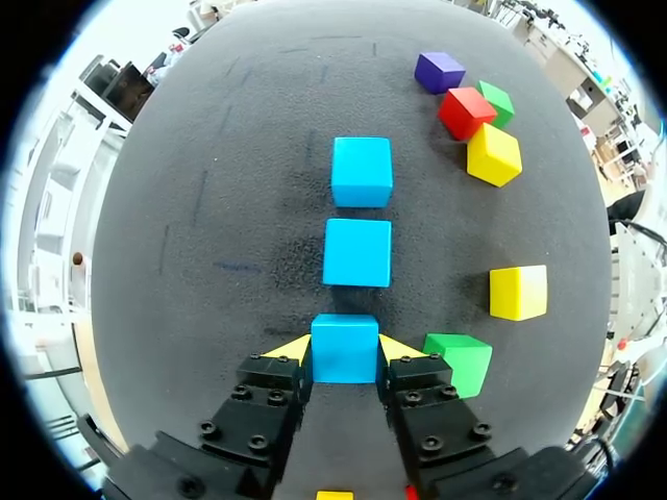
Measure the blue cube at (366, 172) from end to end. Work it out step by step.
Actual span: about 3.0 cm
Edges: (331, 172), (392, 172)
Span in the image = 392 - 331 = 61 px
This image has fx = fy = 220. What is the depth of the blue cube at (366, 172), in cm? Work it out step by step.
Distance from the camera = focal length * actual span / span in the image = 220 * 3.0 / 61 = 10.8 cm
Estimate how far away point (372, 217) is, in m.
0.130
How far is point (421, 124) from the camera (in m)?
0.138
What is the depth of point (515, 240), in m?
0.124
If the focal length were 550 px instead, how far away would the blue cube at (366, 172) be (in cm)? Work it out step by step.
Distance from the camera = focal length * actual span / span in the image = 550 * 3.0 / 61 = 27.0 cm
